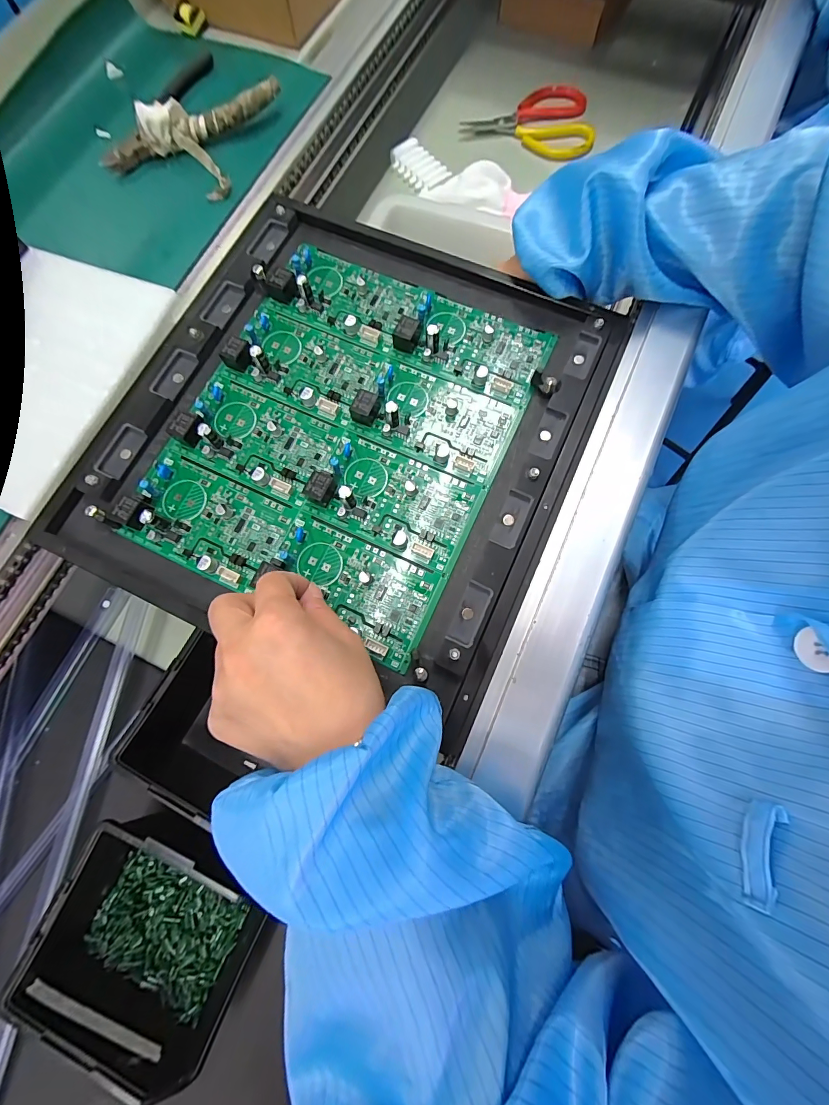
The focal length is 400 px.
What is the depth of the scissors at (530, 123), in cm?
51.0
